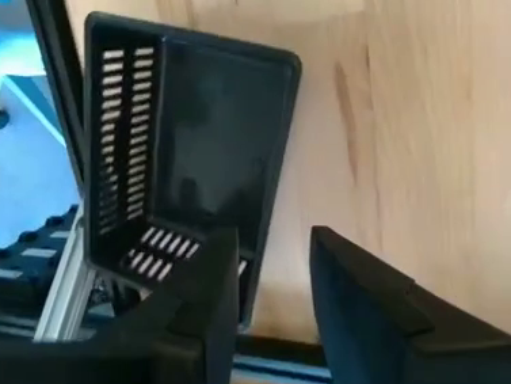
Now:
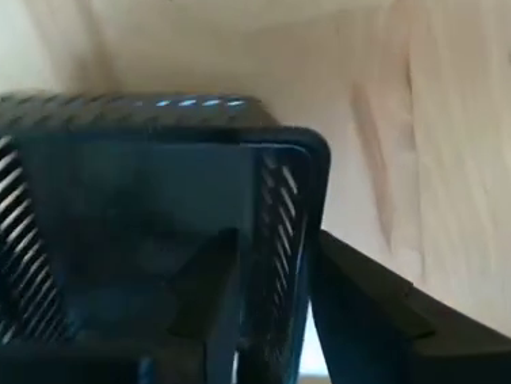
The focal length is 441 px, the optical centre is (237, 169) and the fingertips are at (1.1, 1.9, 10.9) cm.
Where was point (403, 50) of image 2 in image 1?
[364, 42]
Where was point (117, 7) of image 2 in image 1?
[207, 8]
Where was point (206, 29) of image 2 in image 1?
[255, 22]
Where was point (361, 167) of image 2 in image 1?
[338, 121]
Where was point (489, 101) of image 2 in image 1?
[414, 79]
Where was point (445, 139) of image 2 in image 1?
[389, 104]
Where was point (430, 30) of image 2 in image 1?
[379, 31]
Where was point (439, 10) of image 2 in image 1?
[385, 20]
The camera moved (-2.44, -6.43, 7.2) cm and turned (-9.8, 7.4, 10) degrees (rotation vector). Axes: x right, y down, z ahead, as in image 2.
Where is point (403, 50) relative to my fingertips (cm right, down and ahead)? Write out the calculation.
Match in image 1: (364, 42)
Lens distortion: small
Corrected for the turn = (364, 42) rotated by (9.8, -7.4, -10) degrees = (280, -57)
Disparity in x = 280 - 403 = -123 px
Pixels from centre = 280 - 237 = 43 px
Depth = (focal length · move right - pixels from centre · move ahead) / disparity = (441 · (-2.44) - 43 · 7.2) / (-123) = (-1076.04 - 309.6) / (-123) = -1385.64 / (-123) = 11.3 cm
Right of the camera = (x - centre x) · depth / focal length = (403 - 237) · 11.3 / 441 = 4.3 cm
Down from the camera = (y - centre y) · depth / focal length = (50 - 169) · 11.3 / 441 = -3.0 cm
Offset = (right, down, depth) - fingertips = (4.3, -3.0, 11.3) - (1.1, 1.9, 10.9) = (3.2, -4.9, 0.4) cm
Between the fingers? no
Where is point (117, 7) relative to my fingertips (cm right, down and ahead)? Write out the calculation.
Match in image 1: (207, 8)
Lens distortion: small
Corrected for the turn = (207, 8) rotated by (9.8, -7.4, -10) degrees = (106, -75)
Disparity in y = -75 - 7 = -82 px
Pixels from centre = -75 - 169 = -244 px
Depth = (focal length · move down - pixels from centre · move ahead) / disparity = (441 · (-6.43) - (-244) · 7.2) / (-82) = (-2835.63 - (-1756.8)) / (-82) = -1078.83 / (-82) = 13.2 cm
Right of the camera = (x - centre x) · depth / focal length = (117 - 237) · 13.2 / 441 = -3.6 cm
Down from the camera = (y - centre y) · depth / focal length = (7 - 169) · 13.2 / 441 = -4.8 cm
Offset = (right, down, depth) - fingertips = (-3.6, -4.8, 13.2) - (1.1, 1.9, 10.9) = (-4.7, -6.7, 2.3) cm
Between the fingers? no
